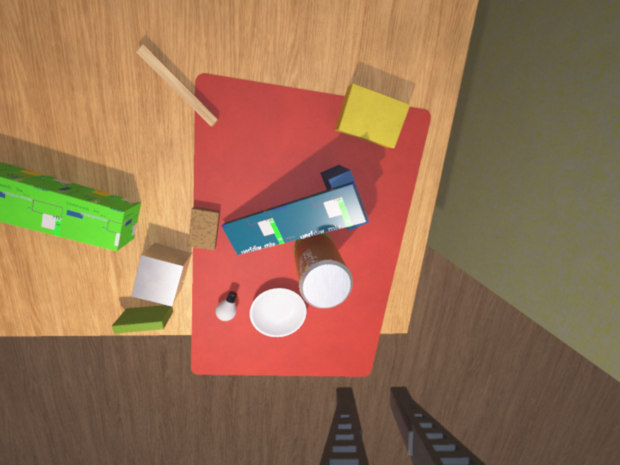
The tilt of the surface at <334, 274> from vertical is 90 degrees.
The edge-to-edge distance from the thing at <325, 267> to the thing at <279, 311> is 4 cm.
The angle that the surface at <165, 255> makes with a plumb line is 0 degrees.
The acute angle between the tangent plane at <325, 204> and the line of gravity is 66 degrees.
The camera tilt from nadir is 19 degrees.
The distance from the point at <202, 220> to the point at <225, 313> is 15 cm.
